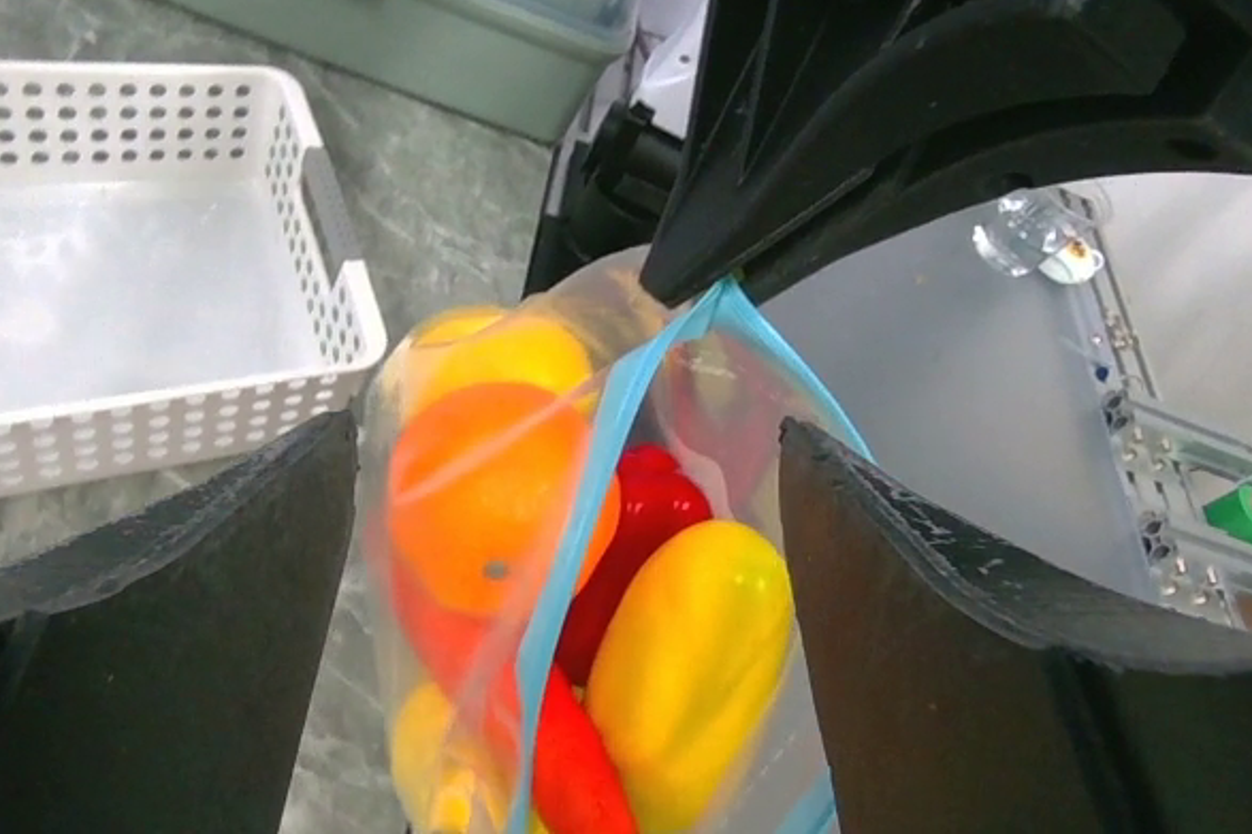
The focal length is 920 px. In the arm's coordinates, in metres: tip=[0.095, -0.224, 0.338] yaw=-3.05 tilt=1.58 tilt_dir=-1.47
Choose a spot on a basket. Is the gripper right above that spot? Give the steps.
Basket: pixel (129, 419)
Where the gripper would land: below the picture
Error right in the picture ≈ -0.114 m
Error up in the picture ≈ 0.139 m
Picture right, in the arm's axes = (cos(yaw), sin(yaw)) = (cos(-3.05), sin(-3.05)) = (-0.996, -0.091)
Picture up, in the arm's axes = (-sin(yaw), cos(yaw)) = (0.091, -0.996)
Move = error right · picture right + error up · picture up = -0.114 · (-0.996, -0.091) + 0.139 · (0.091, -0.996) = (0.126, -0.128) m
Target = tip + move = (0.095, -0.224) + (0.126, -0.128) = (0.221, -0.352) m
Length of the move = √(0.126² + (-0.128)²) = 0.180 m
Lined up (within 0.02 m)? 0.180 ≥ 0.02, so no
